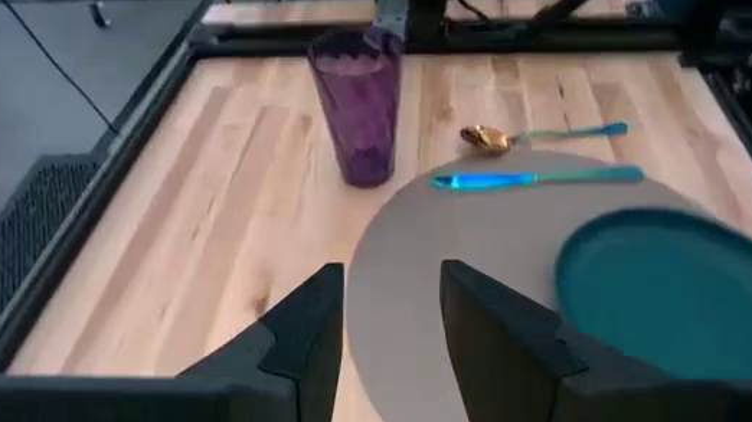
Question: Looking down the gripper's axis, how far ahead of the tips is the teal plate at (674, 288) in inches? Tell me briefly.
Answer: 10.4 in along the approach axis.

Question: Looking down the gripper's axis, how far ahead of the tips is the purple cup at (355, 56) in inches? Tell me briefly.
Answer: 15.4 in along the approach axis.

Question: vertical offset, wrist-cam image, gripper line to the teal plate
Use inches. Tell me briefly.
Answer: That's 6.0 in down, gripper frame.

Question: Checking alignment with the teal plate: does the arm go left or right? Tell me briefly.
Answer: Hmm, right.

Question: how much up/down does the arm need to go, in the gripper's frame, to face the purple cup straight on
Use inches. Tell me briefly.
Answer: Go 1.4 in up.

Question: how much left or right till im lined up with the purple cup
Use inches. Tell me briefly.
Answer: It's 0.3 in left.

